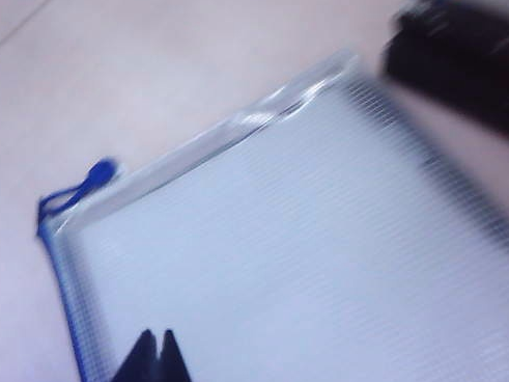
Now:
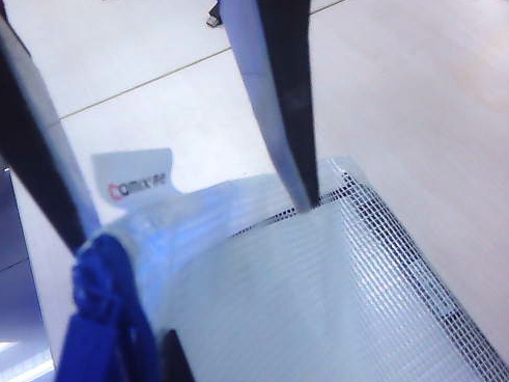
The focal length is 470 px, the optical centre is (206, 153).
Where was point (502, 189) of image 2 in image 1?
[338, 31]
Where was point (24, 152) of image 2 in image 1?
moved
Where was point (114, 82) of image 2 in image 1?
out of view
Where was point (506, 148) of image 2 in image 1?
out of view
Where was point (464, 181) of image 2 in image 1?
[301, 38]
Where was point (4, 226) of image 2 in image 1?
out of view
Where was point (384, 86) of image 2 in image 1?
out of view
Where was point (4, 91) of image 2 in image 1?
moved
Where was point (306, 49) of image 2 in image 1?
moved
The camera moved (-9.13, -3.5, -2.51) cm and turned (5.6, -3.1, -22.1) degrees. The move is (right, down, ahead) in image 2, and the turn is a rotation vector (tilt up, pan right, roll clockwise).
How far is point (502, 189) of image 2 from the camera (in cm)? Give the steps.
Match in image 1: (338, 31)
Lens distortion: small
Without the rotation = (338, 31) rotated by (-5.6, 3.1, 22.1) degrees = (391, 139)
Shift in x = 391 - 502 = -111 px
Pixels from centre = 391 - 206 = 185 px
Depth = (focal length × move right - pixels from centre × move ahead) / shift = (470 × (-9.13) - 185 × (-2.51)) / (-111) = (-4291.1 - (-464.35)) / (-111) = -3826.75 / (-111) = 34.5 cm
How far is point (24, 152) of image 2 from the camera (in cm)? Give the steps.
Match in image 1: it moved, so can't triangulate
Depth ≈ 10.1 cm
